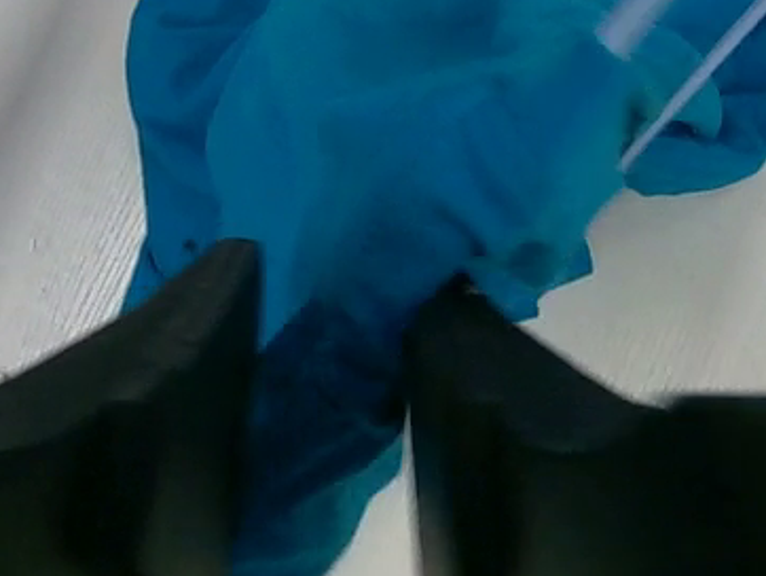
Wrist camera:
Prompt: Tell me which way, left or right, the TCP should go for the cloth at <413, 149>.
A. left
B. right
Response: B. right

